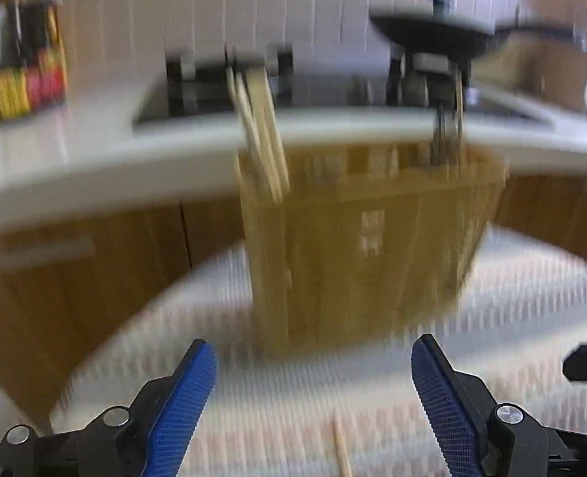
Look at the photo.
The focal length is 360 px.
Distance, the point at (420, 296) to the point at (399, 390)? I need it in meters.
Roughly 0.077 meters.
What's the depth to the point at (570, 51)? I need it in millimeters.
Roughly 763 millimeters.
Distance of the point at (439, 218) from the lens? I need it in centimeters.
Roughly 22.9 centimeters.
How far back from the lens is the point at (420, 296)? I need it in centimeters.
Roughly 27.5 centimeters.
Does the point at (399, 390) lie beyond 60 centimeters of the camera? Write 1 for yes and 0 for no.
0
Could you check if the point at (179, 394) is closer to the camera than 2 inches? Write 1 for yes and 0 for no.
0
